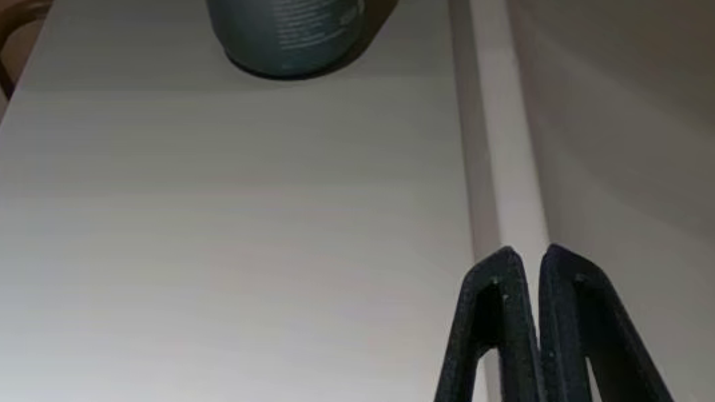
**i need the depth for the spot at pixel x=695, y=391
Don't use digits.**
thirty-three centimetres

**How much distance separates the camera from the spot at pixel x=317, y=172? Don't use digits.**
thirty-nine centimetres

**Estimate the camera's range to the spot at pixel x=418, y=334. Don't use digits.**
thirty-two centimetres

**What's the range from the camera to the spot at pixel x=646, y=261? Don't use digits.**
thirty-eight centimetres

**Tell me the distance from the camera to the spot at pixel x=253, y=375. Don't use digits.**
thirty-one centimetres

